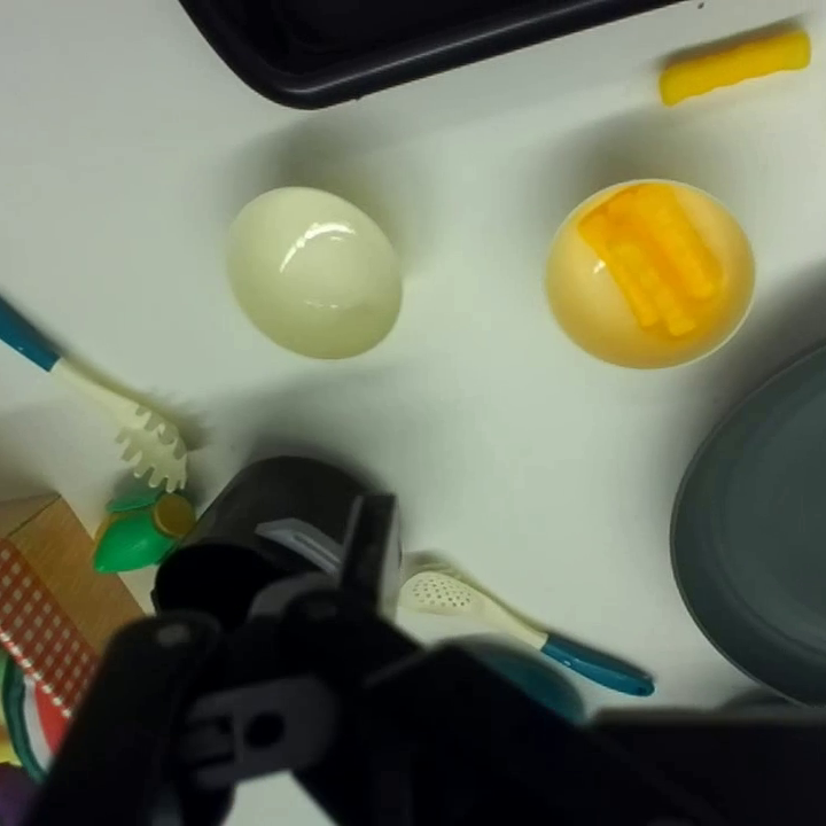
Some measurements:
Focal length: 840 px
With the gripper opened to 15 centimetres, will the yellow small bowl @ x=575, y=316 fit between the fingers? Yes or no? Yes
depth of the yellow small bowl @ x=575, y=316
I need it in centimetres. 35.5 centimetres
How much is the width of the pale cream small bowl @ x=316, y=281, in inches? 3.1 inches
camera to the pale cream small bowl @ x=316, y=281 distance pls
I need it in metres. 0.405 metres
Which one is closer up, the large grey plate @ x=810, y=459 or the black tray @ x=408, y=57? The black tray
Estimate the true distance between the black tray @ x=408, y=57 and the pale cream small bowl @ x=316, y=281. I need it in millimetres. 128 millimetres
